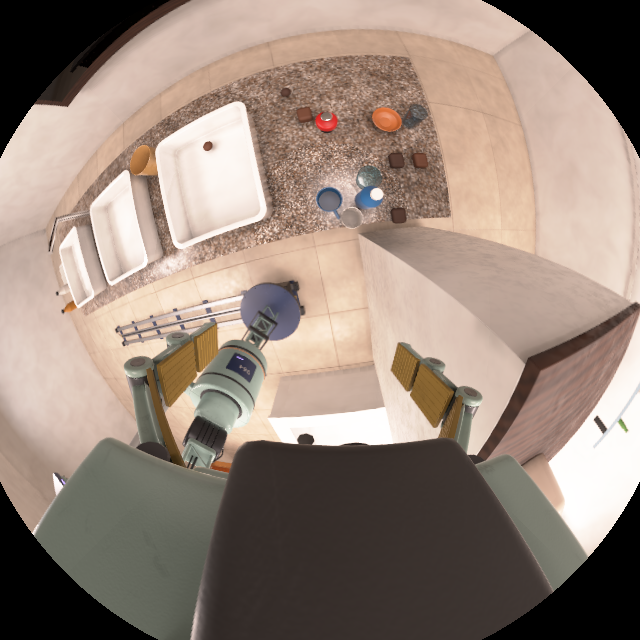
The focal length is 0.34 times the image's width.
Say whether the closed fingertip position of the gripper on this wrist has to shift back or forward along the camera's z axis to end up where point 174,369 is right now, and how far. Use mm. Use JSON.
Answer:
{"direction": "back", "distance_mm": 86}

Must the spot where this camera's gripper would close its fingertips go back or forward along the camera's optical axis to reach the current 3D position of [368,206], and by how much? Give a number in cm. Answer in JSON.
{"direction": "forward", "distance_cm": 38.6}

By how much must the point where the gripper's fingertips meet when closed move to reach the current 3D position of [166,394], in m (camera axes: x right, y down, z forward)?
(-0.085, 0.020, -0.096)

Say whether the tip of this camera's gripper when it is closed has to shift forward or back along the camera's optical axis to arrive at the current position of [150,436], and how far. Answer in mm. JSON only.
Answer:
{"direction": "back", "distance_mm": 140}

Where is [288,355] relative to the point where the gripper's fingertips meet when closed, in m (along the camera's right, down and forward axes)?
(-0.305, 0.330, 1.937)

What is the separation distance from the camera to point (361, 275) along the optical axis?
1.737 metres

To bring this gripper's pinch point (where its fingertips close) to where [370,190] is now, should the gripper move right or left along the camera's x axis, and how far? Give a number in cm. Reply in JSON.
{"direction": "right", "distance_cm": 15.7}

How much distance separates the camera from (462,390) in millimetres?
118

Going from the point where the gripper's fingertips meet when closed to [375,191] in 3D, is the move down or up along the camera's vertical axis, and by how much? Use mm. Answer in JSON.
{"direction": "up", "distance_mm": 374}

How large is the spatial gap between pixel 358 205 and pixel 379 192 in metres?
0.205

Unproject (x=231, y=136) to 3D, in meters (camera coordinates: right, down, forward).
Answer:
(-0.355, -0.736, 0.593)

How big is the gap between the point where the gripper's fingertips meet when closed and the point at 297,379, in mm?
2081

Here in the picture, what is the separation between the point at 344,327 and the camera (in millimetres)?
1965

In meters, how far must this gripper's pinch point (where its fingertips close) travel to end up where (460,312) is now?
0.271

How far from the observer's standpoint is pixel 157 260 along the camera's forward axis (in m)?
0.852

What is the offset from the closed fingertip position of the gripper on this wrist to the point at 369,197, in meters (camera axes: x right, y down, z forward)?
(0.154, -0.379, 0.337)

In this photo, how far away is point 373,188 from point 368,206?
0.064m

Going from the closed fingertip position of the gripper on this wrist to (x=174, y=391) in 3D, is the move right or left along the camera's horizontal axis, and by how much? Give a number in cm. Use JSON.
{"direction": "left", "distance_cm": 8.5}

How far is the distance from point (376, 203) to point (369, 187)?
2.13 inches

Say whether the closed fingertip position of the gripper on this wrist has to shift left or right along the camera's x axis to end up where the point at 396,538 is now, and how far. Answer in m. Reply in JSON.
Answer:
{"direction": "right", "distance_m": 0.019}
